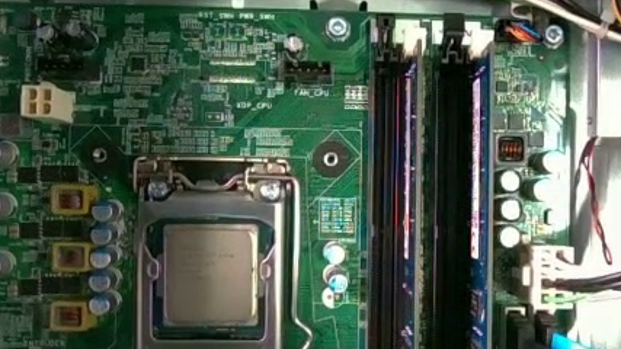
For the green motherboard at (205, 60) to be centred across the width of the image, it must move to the right.
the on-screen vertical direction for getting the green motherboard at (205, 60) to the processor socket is down
